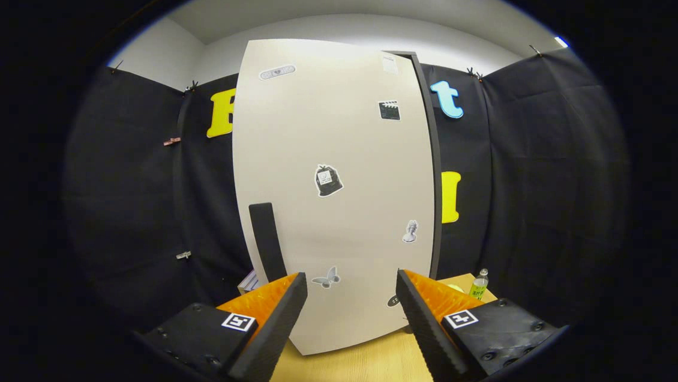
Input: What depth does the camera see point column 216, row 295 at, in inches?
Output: 33.3 in
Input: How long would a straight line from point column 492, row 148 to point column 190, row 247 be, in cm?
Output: 188.6 cm
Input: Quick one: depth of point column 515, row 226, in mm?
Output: 625 mm
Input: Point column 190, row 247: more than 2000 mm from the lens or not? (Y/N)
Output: N
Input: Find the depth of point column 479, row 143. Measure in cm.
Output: 84.5 cm
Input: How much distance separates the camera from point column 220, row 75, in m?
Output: 0.876 m
